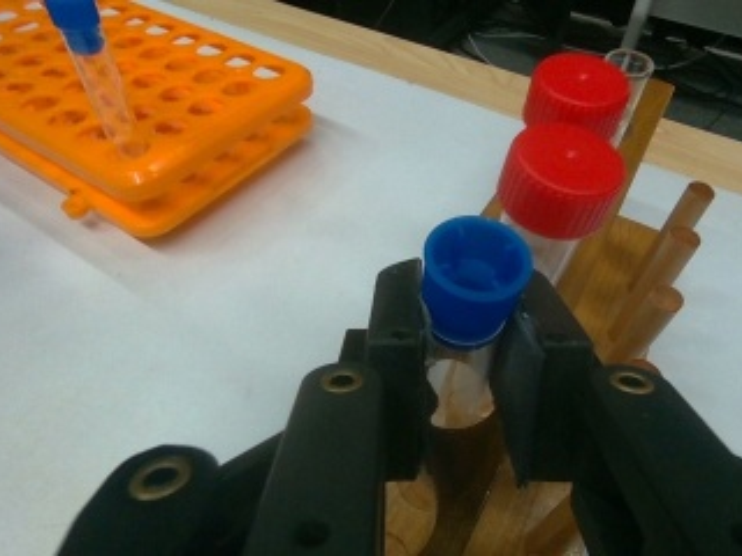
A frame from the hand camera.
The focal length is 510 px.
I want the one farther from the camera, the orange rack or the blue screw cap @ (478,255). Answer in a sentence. Between the orange rack and the blue screw cap @ (478,255), the one lying at greater depth is the orange rack.
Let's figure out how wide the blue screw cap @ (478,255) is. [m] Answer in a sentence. Width-wise, the blue screw cap @ (478,255) comes in at 0.016 m.
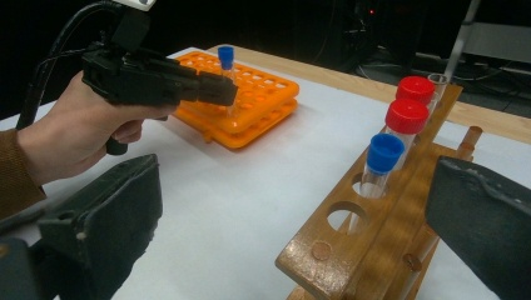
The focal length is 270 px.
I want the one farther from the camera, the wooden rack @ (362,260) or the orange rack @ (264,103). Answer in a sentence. Between the wooden rack @ (362,260) and the orange rack @ (264,103), the one lying at greater depth is the orange rack.
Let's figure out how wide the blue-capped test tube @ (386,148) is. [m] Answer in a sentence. Width-wise, the blue-capped test tube @ (386,148) comes in at 0.013 m.
